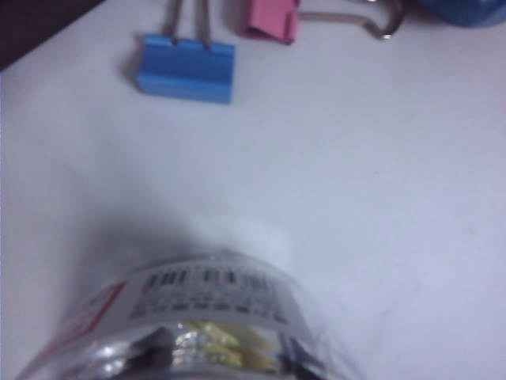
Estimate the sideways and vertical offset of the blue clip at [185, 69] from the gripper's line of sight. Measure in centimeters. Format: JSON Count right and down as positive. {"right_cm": -1.2, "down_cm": -6.0}
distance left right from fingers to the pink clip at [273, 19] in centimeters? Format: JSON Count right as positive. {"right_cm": 1.3}
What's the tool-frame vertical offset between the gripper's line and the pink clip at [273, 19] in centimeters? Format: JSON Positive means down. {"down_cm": -7.2}
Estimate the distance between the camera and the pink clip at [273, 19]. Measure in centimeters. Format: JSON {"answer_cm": 10.1}
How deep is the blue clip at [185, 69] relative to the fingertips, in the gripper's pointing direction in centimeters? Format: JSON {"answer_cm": 3.8}
